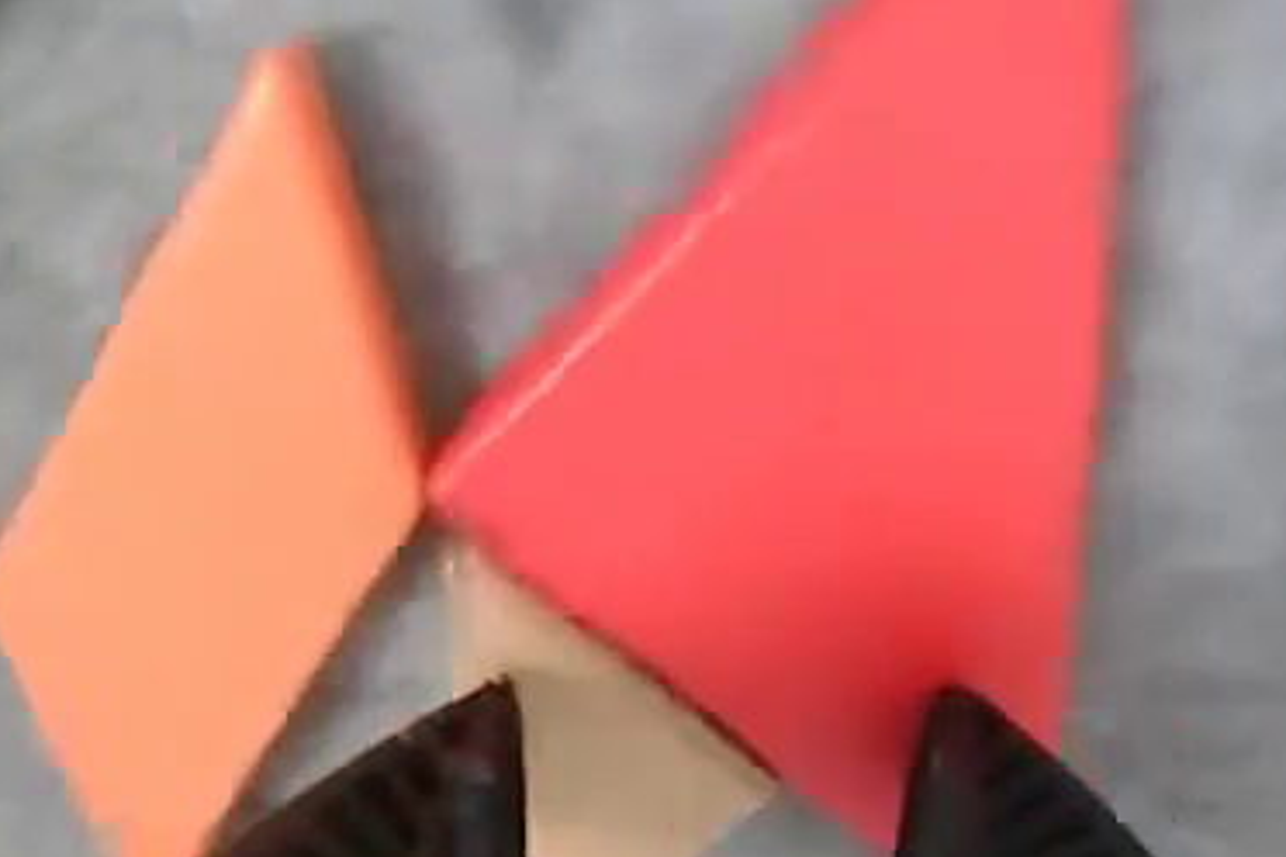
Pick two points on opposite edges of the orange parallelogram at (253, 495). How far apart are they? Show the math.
True size ≈ 2.6 cm
Endpoints: (77, 402), (388, 567)
Size in pixels = √((388 - 77)² + (567 - 402)²) = 352 px
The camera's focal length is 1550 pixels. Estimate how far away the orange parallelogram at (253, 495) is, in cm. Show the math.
Depth = focal length × true size / size in pixels = 1550 × 2.6 / 352 = 11.4 cm
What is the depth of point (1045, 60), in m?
0.102
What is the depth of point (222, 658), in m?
0.127
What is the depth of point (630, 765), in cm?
13.2
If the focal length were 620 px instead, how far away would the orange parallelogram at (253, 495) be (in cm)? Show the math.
Depth = focal length × true size / size in pixels = 620 × 2.6 / 352 = 4.6 cm
